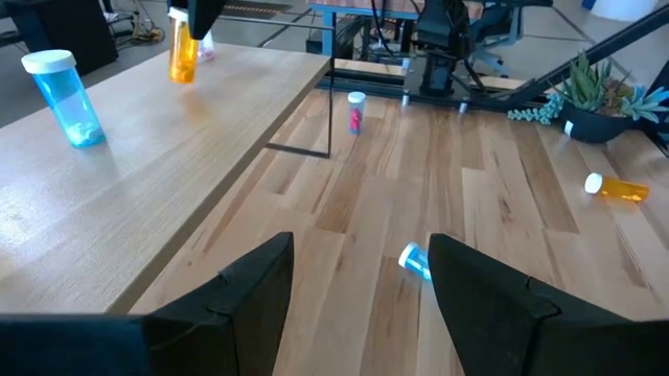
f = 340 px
Operator: How far does the spot at pixel x=255, y=272 lie from the point of view of this shot? No need to be exact.
Robot: 8 cm
Operator: From the camera, how far is the spot at pixel x=216, y=83? No need to be exact.
Robot: 34 cm
Operator: Could you estimate how far the spot at pixel x=229, y=214 is from the camera? No need to be exact.
Robot: 40 cm
Operator: Between the spot at pixel x=226, y=271 and the spot at pixel x=422, y=195, which is further from where the shot was taken?
Robot: the spot at pixel x=422, y=195
Operator: is the spot at pixel x=223, y=192 further away than 15 cm from cam
Robot: yep
Operator: Camera-to-spot at pixel x=101, y=172 range? No need to be exact.
Robot: 22 cm
